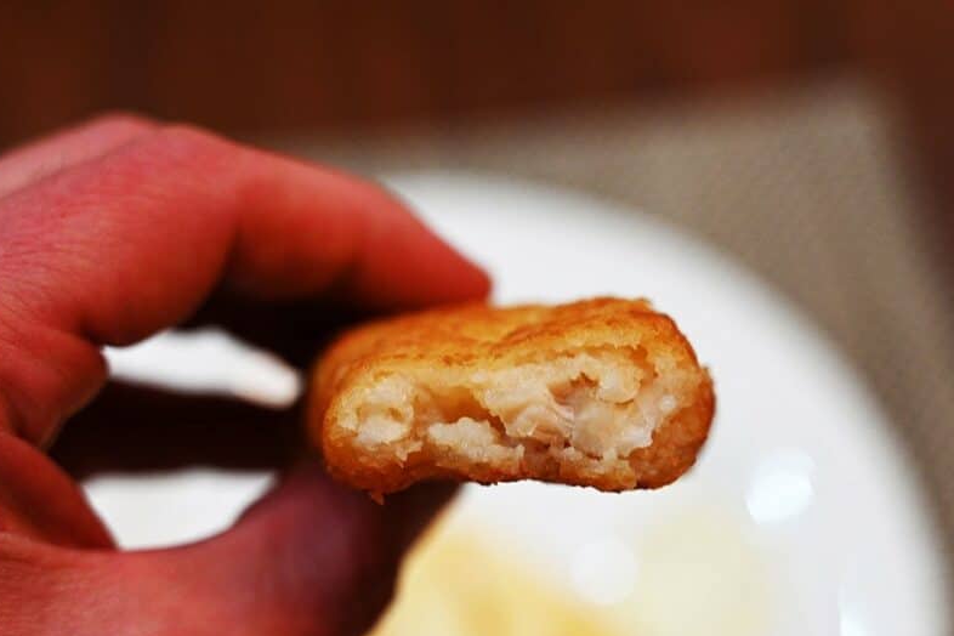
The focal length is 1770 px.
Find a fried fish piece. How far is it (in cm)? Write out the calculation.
Pixel: (512, 399)
Opposite edges: (307, 403), (710, 392)
Size in the image = √((710 - 307)² + (403 - 392)²) = 403 px
Real size ≈ 4.2 cm
Depth = focal length × real size / size in the image = 1770 × 4.2 / 403 = 18.4 cm
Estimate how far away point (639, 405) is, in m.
0.184
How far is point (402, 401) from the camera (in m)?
0.183
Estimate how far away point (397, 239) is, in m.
0.245
